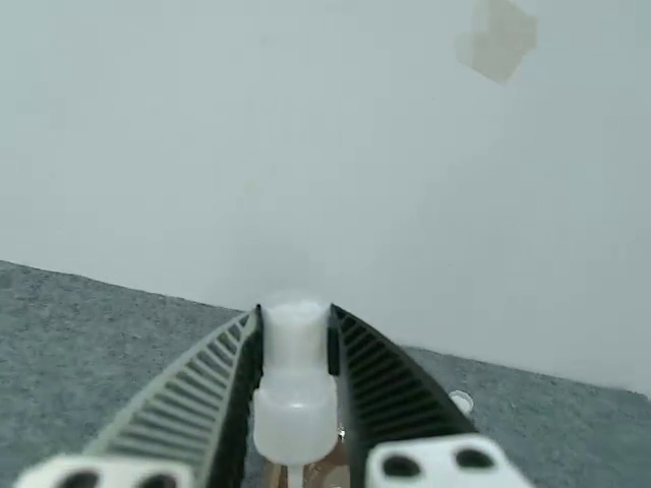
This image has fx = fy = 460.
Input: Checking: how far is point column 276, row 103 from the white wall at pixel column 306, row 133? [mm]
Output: 41 millimeters
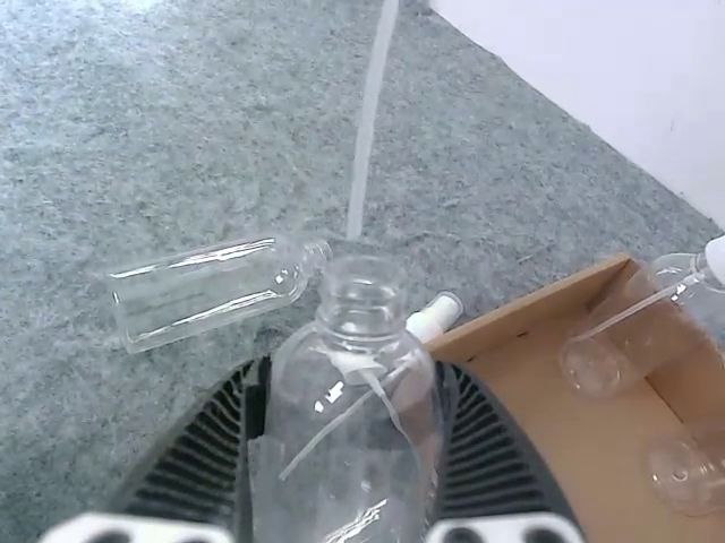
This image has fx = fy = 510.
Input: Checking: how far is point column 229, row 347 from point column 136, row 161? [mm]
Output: 134 millimeters
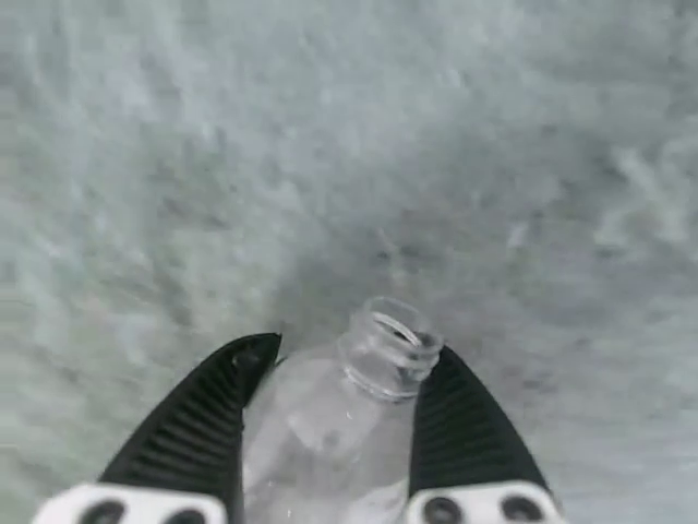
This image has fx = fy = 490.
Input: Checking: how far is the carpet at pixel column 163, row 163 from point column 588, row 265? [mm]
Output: 103 millimeters
